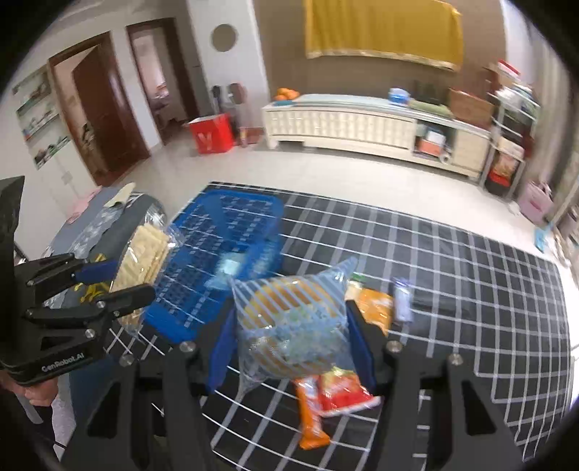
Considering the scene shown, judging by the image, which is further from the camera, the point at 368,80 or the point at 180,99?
the point at 180,99

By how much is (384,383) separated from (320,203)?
0.489 meters

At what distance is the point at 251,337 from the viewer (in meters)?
0.098

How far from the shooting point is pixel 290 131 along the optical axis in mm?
1584

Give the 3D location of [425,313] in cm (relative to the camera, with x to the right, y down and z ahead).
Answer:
(22.7, 11.3, 31.1)

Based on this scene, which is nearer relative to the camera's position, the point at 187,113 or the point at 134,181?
the point at 134,181

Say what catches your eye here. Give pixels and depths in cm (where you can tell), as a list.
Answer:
- orange sachet (309, 413): 22.3 cm
- worktop (470, 290): 31.6 cm
- red packet (344, 392): 24.2 cm
- basket (224, 253): 41.8 cm
- yellow cloth (383, 30)
- blue-striped bag (289, 319): 9.6 cm

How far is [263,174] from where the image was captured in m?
1.510

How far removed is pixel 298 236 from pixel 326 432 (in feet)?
1.207

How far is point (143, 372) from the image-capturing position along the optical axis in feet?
0.198

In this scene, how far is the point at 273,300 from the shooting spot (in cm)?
10.2

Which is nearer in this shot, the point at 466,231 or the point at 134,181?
the point at 466,231

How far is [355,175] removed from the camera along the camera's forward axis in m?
1.367

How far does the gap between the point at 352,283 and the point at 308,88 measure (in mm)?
1848

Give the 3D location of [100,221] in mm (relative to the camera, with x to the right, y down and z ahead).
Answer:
(-778, -100, 655)

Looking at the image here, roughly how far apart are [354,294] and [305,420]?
20.9cm

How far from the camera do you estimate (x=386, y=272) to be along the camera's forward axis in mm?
376

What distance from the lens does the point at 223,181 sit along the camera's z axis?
1.547 metres
